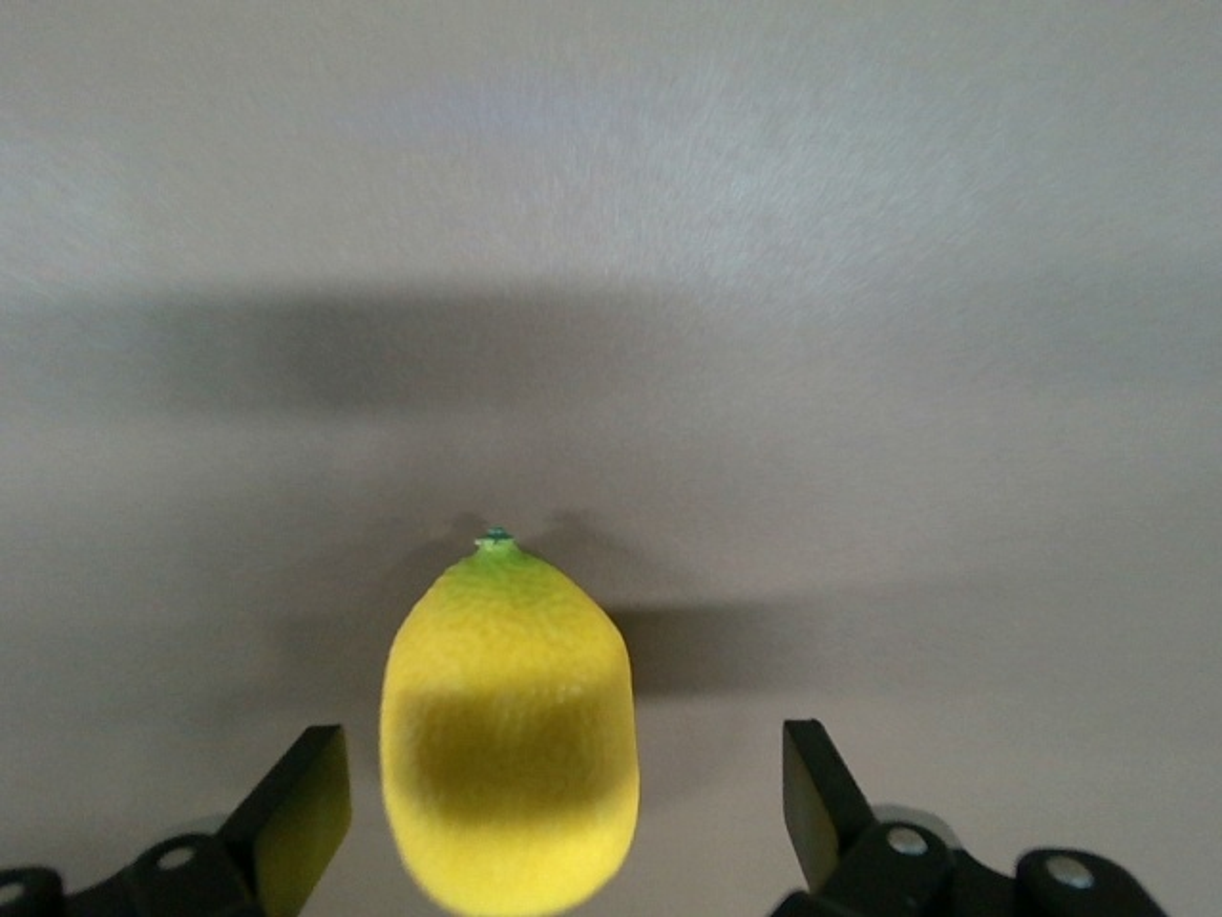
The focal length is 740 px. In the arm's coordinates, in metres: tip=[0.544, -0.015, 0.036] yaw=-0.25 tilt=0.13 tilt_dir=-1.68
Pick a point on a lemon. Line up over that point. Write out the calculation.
Lemon: pixel (510, 778)
Where the gripper would land: (566, 730)
Offset right in the picture ≈ -0.011 m
Offset up in the picture ≈ -0.001 m
Picture right, in the arm's axes = (cos(yaw), sin(yaw)) = (cos(-0.25), sin(-0.25)) = (0.969, -0.247)
Picture up, in the arm's axes = (-sin(yaw), cos(yaw)) = (0.247, 0.969)
Move = offset right × picture right + offset up × picture up = -0.011 × (0.969, -0.247) + (-0.001) × (0.247, 0.969) = (-0.011, 0.002) m
Target = tip + move = (0.544, -0.015) + (-0.011, 0.002) = (0.533, -0.013) m
Length of the move = √((-0.011)² + 0.002²) = 0.011 m
Lined up to begin with (within 0.02 m)? 0.011 < 0.02, so yes
